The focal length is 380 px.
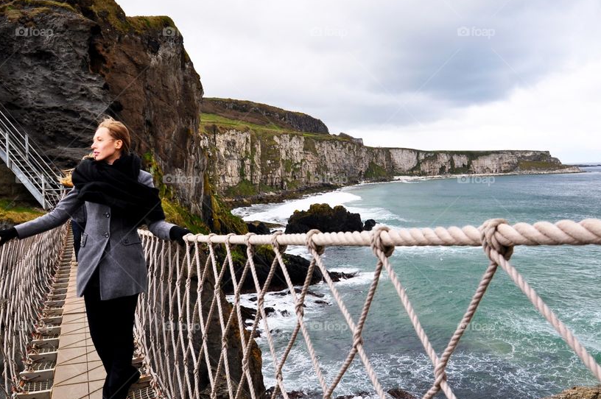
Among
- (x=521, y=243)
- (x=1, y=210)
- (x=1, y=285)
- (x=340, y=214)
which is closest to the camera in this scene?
(x=521, y=243)

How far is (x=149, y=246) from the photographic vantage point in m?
4.21

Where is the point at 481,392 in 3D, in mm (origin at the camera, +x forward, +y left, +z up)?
(10961, -5271, -5606)

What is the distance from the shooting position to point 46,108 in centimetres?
1303

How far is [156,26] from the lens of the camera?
1852 centimetres

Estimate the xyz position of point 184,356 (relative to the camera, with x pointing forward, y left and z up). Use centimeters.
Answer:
(298, 89, -121)

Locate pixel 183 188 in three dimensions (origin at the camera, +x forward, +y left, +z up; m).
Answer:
(19.39, 5.85, 0.54)

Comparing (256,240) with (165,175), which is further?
(165,175)

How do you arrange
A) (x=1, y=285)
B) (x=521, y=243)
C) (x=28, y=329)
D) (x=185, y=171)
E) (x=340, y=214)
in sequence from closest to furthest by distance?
(x=521, y=243) < (x=1, y=285) < (x=28, y=329) < (x=185, y=171) < (x=340, y=214)

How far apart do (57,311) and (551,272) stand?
2503 cm

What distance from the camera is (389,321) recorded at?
1591 cm

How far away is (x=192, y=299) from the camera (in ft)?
24.7

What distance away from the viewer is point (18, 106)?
12624 mm

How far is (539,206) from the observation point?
49964 millimetres

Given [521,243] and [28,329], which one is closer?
[521,243]

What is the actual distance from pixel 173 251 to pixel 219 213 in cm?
2141

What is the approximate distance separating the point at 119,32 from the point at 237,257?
10.8 metres

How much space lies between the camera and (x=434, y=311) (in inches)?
666

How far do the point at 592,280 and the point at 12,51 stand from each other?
1101 inches

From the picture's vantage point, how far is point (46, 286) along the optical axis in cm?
627

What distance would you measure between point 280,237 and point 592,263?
2911 centimetres

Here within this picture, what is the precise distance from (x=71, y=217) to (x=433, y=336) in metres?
14.5
